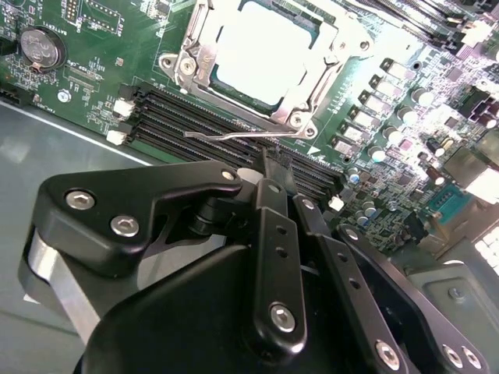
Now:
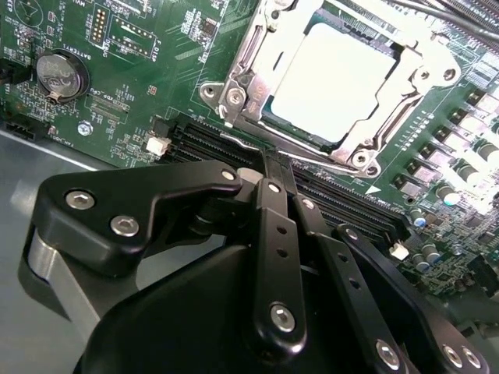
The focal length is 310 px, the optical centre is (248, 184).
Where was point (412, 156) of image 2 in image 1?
[343, 118]
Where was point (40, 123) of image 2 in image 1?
[25, 91]
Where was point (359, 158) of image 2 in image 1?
[296, 120]
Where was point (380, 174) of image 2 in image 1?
[317, 136]
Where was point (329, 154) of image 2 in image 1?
[270, 116]
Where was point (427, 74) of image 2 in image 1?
[344, 44]
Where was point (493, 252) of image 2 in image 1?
[425, 209]
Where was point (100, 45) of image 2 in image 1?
[74, 22]
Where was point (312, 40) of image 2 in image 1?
[245, 15]
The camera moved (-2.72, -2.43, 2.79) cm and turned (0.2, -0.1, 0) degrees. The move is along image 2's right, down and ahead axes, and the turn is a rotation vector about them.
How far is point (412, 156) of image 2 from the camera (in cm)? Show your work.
In image 1: (343, 118)
Lens distortion: small
Without the rotation = (343, 118) rotated by (-0.2, 0.1, 0) degrees = (344, 119)
Disparity in x = 344 − 412 = -68 px
Pixels from centre = 344 − 248 = 96 px
Depth = (focal length × move right − pixels from centre × move ahead) / disparity = (310 × (-2.72) − 96 × 2.79) / (-68) = (-843.2 − 267.84) / (-68) = -1111.04 / (-68) = 16.3 cm
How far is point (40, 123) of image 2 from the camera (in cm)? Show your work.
In image 1: (25, 91)
Lens distortion: small
Without the rotation = (25, 91) rotated by (-0.2, 0.1, 0) degrees = (26, 92)
Disparity in y = 92 − 123 = -31 px
Pixels from centre = 92 − 184 = -92 px
Depth = (focal length × move down − pixels from centre × move ahead) / disparity = (310 × (-2.43) − (-92) × 2.79) / (-31) = (-753.3 − (-256.68)) / (-31) = -496.62 / (-31) = 16.0 cm
